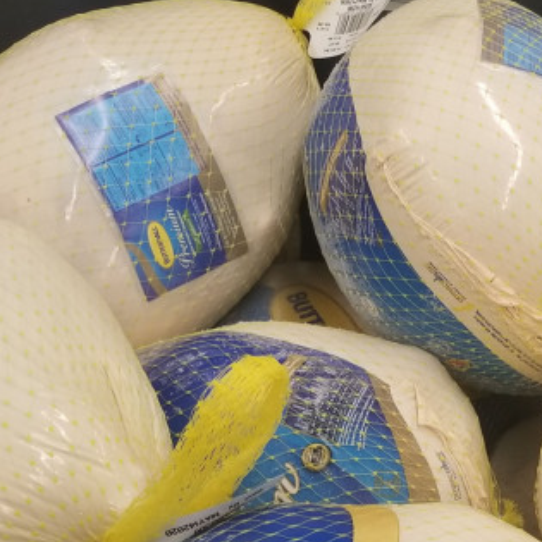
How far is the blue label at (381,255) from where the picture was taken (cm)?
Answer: 98.1
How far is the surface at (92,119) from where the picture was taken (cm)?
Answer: 99.1
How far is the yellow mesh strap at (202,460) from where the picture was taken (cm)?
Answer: 81.2
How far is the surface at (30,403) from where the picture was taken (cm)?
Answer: 81.0
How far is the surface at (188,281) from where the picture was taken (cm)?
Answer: 102.1
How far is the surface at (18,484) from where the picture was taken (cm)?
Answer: 79.7
